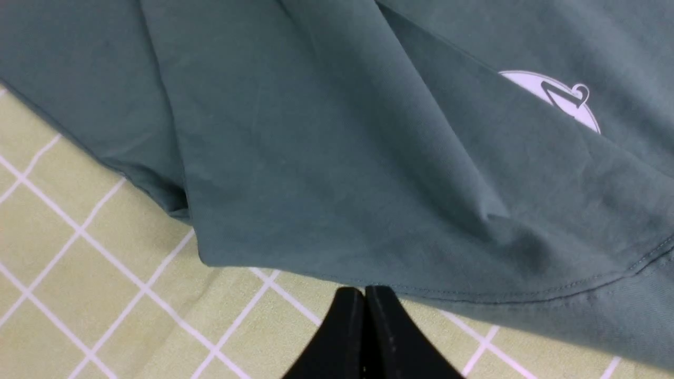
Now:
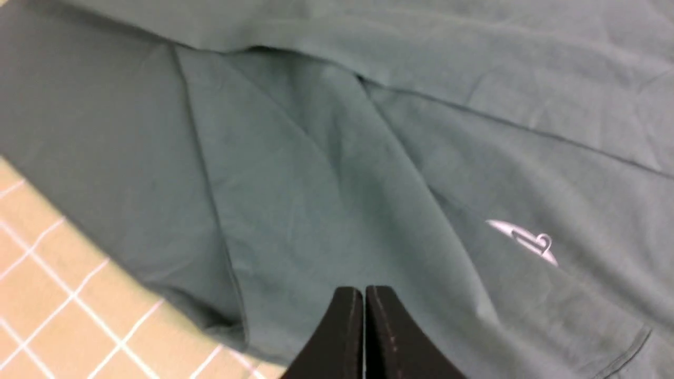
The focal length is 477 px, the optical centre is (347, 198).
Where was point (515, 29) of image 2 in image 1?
out of view
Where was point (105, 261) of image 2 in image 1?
[56, 137]
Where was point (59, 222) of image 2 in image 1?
[1, 95]
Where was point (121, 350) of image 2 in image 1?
[80, 238]
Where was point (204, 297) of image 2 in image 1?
[172, 174]
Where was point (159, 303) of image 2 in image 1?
[120, 183]
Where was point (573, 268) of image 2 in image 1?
[616, 123]
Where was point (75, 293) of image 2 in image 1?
[23, 175]
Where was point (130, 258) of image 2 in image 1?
[83, 133]
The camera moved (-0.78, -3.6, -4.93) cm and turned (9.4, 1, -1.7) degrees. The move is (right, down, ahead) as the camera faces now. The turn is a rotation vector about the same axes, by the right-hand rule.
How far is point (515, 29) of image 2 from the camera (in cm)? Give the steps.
Match in image 1: out of view, so can't triangulate
Depth ≈ 36.4 cm
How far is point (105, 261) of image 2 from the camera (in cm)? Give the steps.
Match in image 1: (56, 137)
Lens distortion: small
With the camera's turn undone = (56, 137) rotated by (-9.4, -1, 1.7) degrees = (48, 207)
Shift in x = 48 - 105 = -57 px
Pixels from centre = 48 - 347 = -299 px
Depth = (focal length * move right - pixels from centre * move ahead) / shift = (477 * (-0.78) - (-299) * (-4.93)) / (-57) = (-372.06 - 1474.07) / (-57) = -1846.13 / (-57) = 32.4 cm
